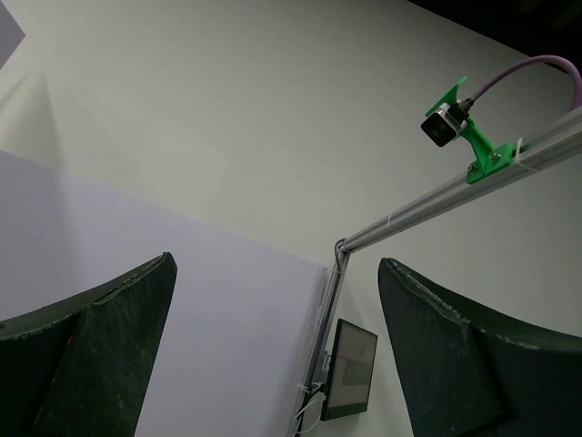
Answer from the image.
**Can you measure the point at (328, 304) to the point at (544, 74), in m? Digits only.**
1.61

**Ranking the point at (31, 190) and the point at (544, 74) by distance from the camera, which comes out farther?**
point at (544, 74)

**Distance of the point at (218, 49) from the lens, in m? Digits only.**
1.22

